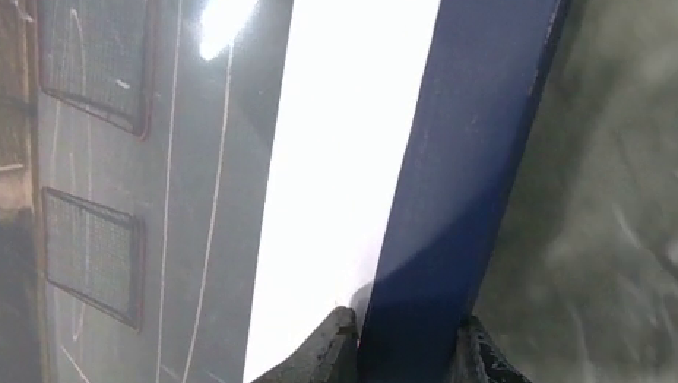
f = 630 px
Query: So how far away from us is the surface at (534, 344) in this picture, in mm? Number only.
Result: 145
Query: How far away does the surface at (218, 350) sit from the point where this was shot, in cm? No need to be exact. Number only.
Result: 18
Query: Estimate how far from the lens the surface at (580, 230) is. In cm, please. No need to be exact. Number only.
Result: 13
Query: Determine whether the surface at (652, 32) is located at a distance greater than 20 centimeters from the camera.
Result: No.
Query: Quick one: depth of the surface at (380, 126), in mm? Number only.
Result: 141
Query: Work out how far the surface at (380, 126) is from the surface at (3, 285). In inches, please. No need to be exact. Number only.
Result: 5
